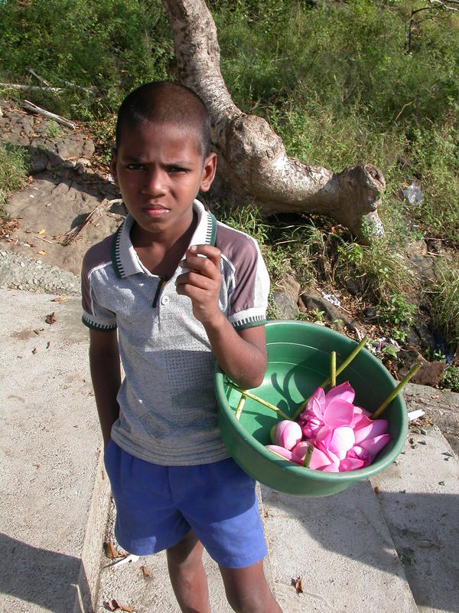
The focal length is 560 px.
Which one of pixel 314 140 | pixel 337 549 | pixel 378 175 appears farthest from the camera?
pixel 314 140

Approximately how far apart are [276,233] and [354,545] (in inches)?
107

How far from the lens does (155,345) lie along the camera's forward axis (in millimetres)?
1374

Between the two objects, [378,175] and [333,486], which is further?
[378,175]

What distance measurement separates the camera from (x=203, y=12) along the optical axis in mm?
4430

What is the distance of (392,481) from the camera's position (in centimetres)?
279

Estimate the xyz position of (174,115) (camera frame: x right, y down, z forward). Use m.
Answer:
(-0.12, -0.43, 1.27)

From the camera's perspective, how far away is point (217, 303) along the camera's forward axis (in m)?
1.16

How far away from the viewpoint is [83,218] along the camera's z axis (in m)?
4.29

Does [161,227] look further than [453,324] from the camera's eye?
No

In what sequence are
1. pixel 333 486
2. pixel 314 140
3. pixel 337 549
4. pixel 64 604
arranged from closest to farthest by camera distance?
pixel 333 486 < pixel 64 604 < pixel 337 549 < pixel 314 140

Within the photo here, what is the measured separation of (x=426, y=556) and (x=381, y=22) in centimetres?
645

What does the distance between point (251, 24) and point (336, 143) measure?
285cm

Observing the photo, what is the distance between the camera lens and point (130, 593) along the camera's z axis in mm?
2006

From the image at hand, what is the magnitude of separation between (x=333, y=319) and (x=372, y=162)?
72.0 inches

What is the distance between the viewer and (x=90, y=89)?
18.5ft

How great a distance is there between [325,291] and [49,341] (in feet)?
7.16

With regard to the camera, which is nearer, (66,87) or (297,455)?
(297,455)

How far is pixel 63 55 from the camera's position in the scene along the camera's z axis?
5828 mm

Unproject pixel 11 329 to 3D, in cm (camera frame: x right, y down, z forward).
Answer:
(-116, 12, 299)

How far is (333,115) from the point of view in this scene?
17.9 feet

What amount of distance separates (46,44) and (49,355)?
14.7 ft

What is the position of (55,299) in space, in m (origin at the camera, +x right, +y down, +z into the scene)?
(-1.04, -0.04, 3.36)
